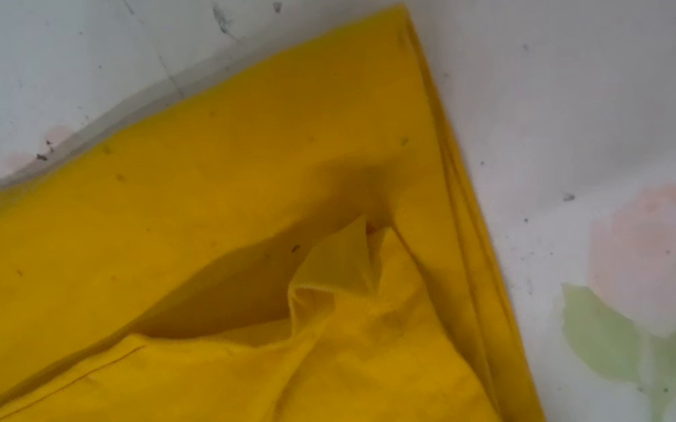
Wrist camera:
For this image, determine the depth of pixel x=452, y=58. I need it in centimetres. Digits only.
13.1
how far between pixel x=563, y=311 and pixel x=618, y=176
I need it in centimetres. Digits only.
4.3
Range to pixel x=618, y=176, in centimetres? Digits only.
13.4
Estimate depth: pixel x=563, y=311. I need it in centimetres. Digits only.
14.6
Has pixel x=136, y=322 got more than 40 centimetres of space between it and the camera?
No
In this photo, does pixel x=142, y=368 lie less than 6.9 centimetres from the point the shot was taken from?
No
